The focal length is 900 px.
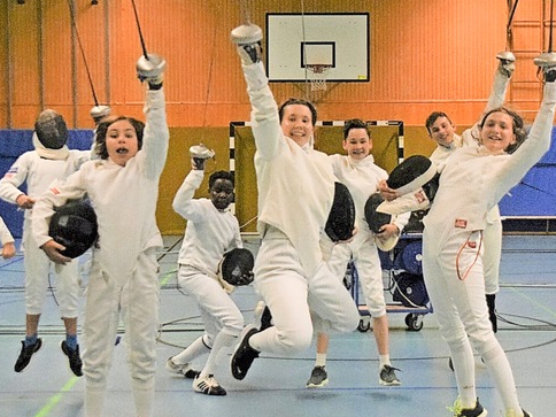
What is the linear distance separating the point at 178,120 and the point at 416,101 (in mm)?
4437

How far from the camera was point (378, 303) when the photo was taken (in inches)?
226

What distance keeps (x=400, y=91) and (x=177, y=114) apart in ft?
13.7

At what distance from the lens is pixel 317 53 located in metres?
16.2

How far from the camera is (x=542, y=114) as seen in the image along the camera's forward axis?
12.8ft

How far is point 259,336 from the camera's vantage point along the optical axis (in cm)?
422

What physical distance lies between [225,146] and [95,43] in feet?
10.2

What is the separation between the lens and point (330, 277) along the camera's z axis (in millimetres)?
4359

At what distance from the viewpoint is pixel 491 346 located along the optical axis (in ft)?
13.2

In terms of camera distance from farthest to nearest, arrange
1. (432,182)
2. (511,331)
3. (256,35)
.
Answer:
(511,331) > (432,182) > (256,35)

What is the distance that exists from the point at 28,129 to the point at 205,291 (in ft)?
37.6

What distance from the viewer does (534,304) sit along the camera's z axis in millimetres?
8535

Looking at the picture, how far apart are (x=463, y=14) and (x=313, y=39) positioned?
114 inches

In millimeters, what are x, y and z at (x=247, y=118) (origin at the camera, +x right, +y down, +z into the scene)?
(-576, -1695, 16962)

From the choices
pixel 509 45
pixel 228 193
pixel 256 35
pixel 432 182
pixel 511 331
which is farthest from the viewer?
pixel 509 45

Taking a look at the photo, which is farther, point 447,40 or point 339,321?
point 447,40

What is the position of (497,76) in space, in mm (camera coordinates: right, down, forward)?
(1195, -718, 4868)

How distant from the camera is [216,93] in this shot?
659 inches

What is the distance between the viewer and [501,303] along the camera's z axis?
864 cm

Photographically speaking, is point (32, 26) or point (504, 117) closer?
point (504, 117)

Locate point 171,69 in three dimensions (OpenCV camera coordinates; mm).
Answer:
(-1972, -2579, 16650)

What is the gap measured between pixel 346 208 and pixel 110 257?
48.2 inches

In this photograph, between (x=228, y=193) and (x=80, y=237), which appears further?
(x=228, y=193)
